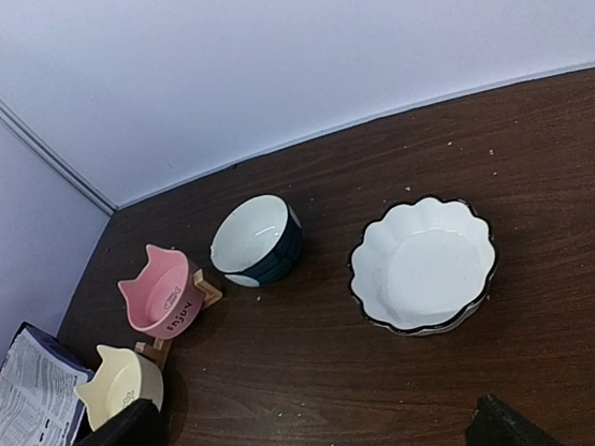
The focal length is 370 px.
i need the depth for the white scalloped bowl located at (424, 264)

338 mm

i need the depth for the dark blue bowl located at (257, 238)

474 mm

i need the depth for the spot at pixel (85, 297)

704 mm

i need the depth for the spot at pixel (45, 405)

470 mm

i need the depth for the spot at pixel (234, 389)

375 mm

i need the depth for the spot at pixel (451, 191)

385 mm

